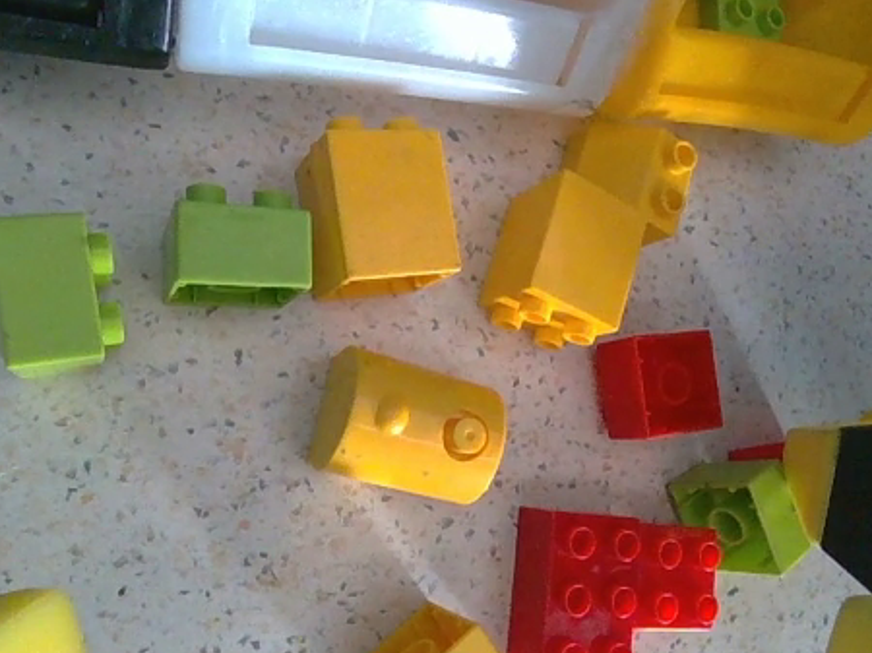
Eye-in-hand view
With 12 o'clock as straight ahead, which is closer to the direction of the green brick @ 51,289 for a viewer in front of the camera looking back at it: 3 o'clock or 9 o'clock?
3 o'clock

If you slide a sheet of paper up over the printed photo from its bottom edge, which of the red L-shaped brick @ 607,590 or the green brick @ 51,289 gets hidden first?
the red L-shaped brick

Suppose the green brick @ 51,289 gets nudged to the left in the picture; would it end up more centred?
no

